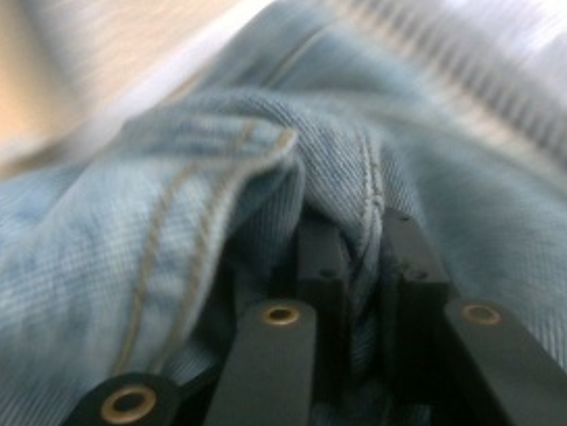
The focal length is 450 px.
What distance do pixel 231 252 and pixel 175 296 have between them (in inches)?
0.61

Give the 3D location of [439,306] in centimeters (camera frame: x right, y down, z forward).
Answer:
(2.6, 1.5, 7.3)

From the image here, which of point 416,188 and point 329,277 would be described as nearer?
point 329,277

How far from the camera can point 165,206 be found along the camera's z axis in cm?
8.5

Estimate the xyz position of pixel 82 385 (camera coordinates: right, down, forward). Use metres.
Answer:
(-0.035, 0.030, 0.080)

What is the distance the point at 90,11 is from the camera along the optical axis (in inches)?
7.08

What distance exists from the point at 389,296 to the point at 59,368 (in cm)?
5.8

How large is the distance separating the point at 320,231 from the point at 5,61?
14.4 centimetres

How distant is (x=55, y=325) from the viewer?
8.0cm

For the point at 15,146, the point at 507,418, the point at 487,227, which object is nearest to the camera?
the point at 507,418

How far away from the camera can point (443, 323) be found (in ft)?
0.22

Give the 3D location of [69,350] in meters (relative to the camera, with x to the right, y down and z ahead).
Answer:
(-0.037, 0.024, 0.080)

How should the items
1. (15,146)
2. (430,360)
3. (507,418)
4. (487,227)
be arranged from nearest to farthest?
1. (507,418)
2. (430,360)
3. (487,227)
4. (15,146)

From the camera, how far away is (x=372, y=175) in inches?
3.70

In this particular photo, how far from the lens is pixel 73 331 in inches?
3.15

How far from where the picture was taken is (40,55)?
0.17 m

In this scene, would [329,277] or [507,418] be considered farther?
[329,277]

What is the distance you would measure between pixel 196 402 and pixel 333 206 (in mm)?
46

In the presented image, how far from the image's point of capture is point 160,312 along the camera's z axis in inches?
3.19

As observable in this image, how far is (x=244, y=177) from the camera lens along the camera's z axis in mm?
89

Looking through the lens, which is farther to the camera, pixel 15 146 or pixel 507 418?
pixel 15 146

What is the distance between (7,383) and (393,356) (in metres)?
0.07

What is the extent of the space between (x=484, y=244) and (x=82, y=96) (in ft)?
0.47
